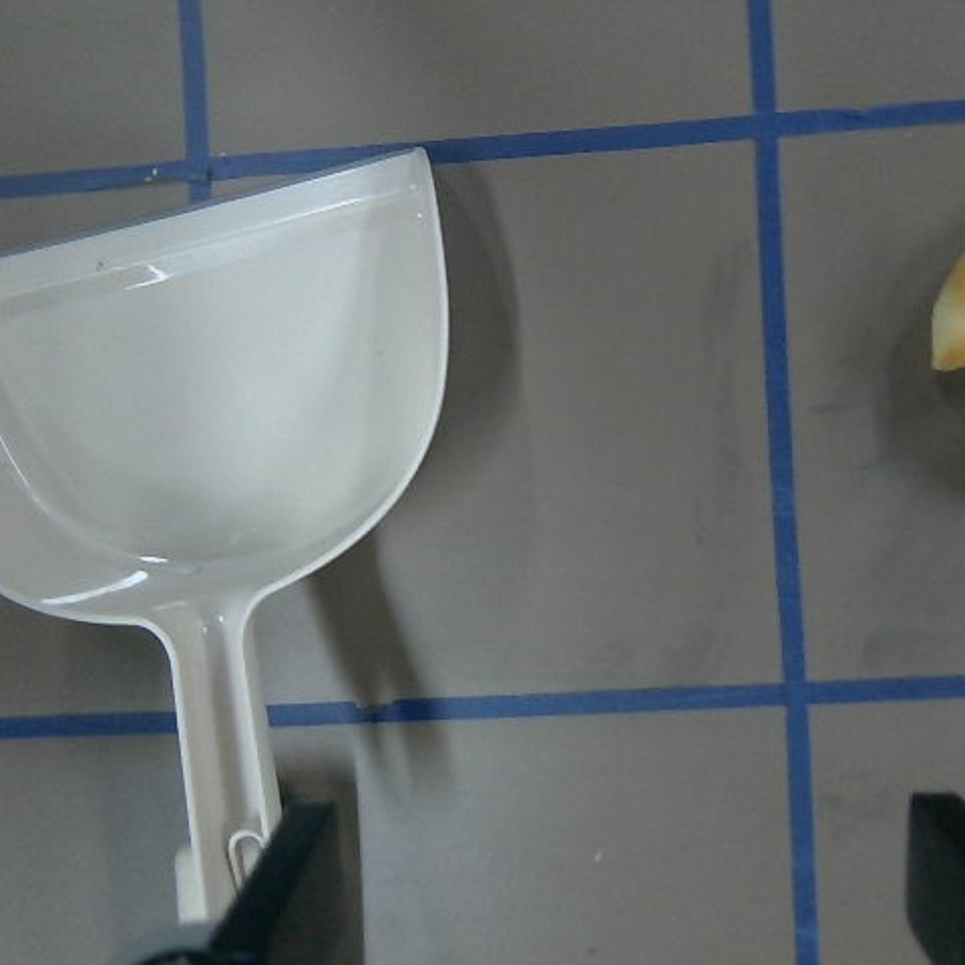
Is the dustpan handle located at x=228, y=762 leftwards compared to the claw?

Yes.

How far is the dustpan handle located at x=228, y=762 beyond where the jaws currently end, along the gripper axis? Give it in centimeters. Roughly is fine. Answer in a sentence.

For the fingertips to be even with the dustpan handle located at x=228, y=762, the arm must advance 17 cm.

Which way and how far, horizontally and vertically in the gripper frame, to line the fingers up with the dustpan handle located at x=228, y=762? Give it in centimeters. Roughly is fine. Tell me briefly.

You'd move 13 cm to the left and 6 cm down.

